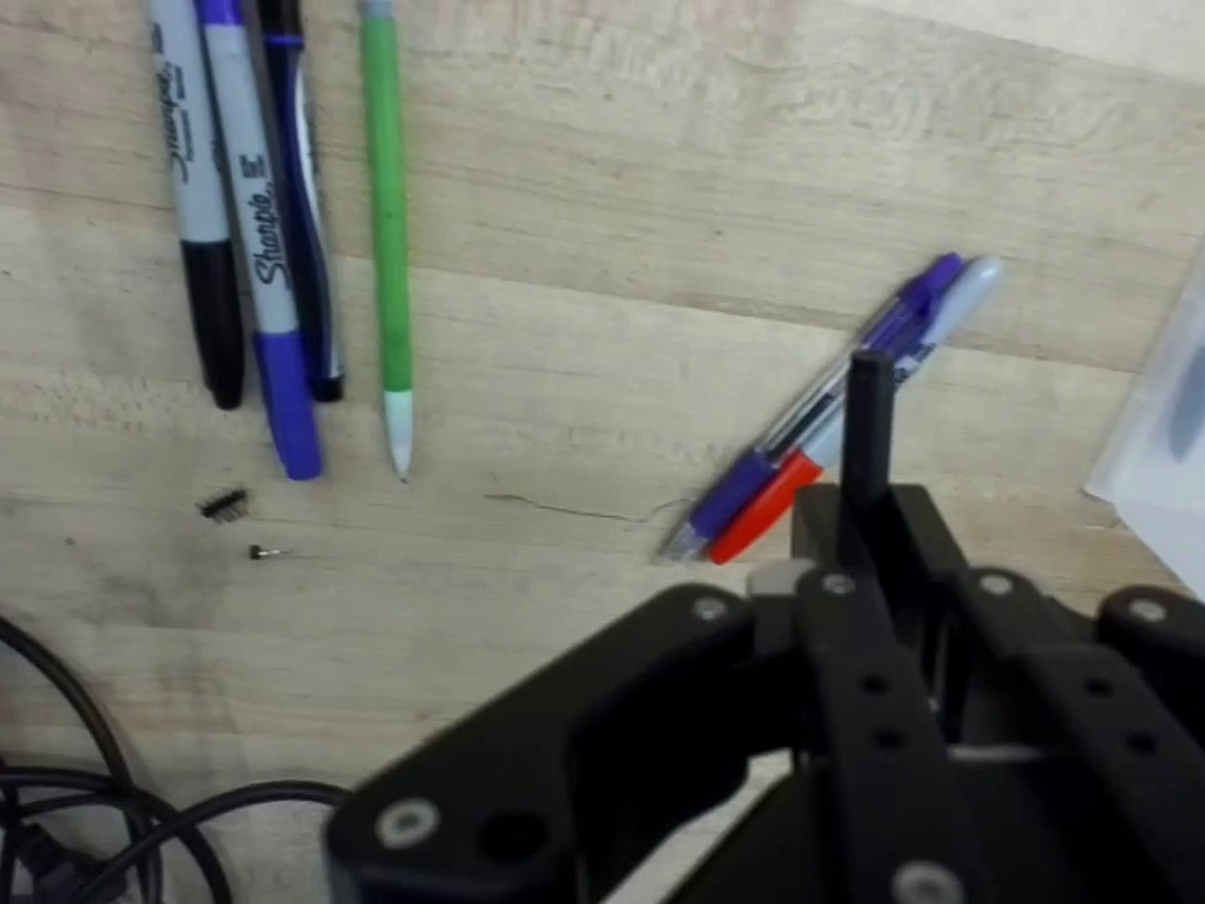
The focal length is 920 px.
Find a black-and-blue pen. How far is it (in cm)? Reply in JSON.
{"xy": [295, 173], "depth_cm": 24.5}
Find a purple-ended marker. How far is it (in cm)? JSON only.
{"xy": [903, 312], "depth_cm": 29.1}
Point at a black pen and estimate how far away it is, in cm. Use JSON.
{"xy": [177, 45], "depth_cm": 22.8}
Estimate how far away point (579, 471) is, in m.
0.308
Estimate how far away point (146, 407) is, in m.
0.278
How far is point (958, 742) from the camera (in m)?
0.129
